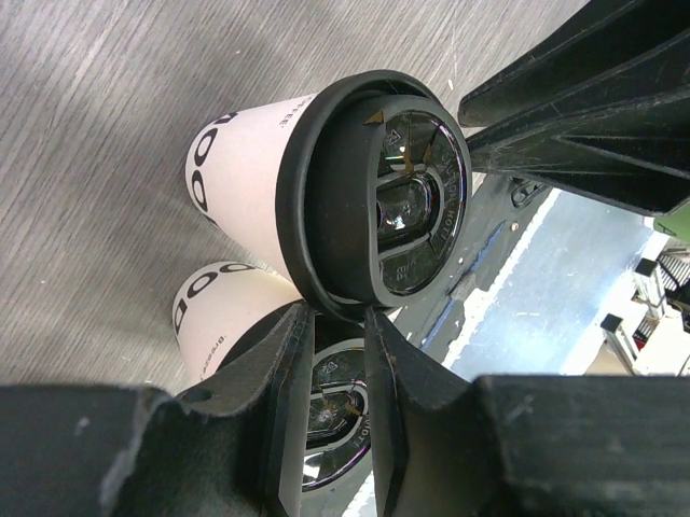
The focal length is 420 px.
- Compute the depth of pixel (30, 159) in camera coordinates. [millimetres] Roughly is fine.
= 178
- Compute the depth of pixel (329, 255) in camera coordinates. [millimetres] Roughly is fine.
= 130
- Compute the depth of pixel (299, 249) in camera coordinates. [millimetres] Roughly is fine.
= 126
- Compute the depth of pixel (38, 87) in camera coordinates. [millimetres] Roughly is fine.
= 171
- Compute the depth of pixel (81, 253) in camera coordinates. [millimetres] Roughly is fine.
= 203
